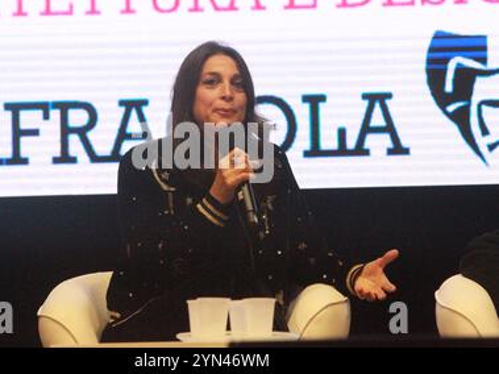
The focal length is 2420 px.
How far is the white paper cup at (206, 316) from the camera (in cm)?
689.5
